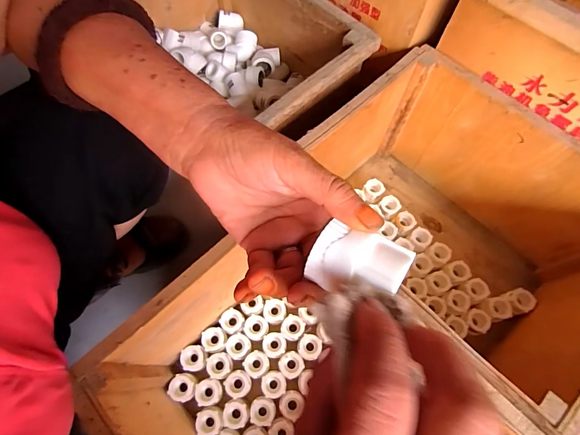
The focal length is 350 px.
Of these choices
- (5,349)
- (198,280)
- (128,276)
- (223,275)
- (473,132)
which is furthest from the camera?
(128,276)

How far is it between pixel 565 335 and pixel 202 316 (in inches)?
19.24

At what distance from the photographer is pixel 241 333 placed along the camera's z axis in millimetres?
576

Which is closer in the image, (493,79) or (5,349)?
(5,349)

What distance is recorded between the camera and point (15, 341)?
23.9cm

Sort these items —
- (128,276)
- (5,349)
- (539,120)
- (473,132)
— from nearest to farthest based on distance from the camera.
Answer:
(5,349)
(539,120)
(473,132)
(128,276)

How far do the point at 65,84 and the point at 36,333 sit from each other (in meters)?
0.189

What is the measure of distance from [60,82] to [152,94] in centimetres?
7.6

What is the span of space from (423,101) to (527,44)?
0.564ft

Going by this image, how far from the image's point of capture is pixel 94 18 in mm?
230

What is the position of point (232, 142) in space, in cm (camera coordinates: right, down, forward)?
(-3.3, -4.3, 19.9)

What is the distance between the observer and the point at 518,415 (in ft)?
1.116

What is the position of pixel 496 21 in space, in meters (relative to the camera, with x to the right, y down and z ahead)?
(0.270, -0.256, 0.469)

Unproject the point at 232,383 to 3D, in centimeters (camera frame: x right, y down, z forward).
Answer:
(-9.1, 26.4, 54.2)

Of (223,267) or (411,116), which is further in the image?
(411,116)

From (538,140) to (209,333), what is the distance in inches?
22.75

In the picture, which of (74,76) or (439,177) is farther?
(439,177)

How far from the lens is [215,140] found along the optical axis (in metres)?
0.205

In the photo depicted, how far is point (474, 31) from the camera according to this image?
1.637 feet

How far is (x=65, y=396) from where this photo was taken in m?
0.273

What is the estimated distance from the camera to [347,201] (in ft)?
0.595

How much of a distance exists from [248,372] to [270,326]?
3.18 inches

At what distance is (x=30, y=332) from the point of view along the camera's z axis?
254 millimetres
